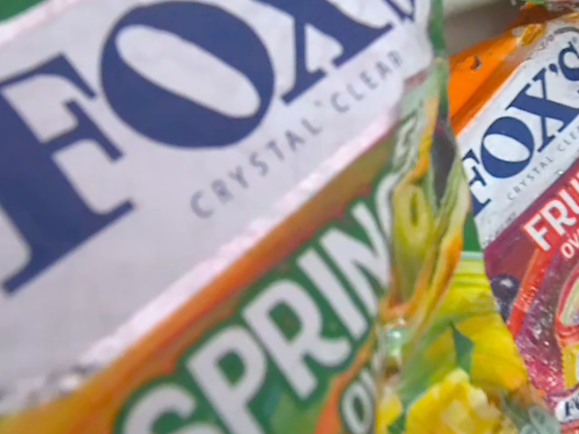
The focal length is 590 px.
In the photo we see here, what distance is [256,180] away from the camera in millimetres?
82

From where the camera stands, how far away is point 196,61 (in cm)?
8.5

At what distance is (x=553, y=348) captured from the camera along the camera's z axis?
208 millimetres

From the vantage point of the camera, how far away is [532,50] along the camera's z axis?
0.685 ft

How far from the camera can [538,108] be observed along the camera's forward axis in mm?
206

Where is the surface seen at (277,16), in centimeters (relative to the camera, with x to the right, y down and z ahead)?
(-0.2, -3.1, 9.3)

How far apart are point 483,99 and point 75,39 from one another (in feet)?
0.52

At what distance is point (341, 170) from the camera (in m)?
0.09

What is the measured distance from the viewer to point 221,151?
0.08 meters

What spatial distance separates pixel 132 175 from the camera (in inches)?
2.98

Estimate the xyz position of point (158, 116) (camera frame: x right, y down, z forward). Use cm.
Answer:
(-1.8, -1.3, 8.0)

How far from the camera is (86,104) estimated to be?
76 millimetres

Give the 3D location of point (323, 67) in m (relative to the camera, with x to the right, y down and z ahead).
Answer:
(0.005, -0.023, 0.094)
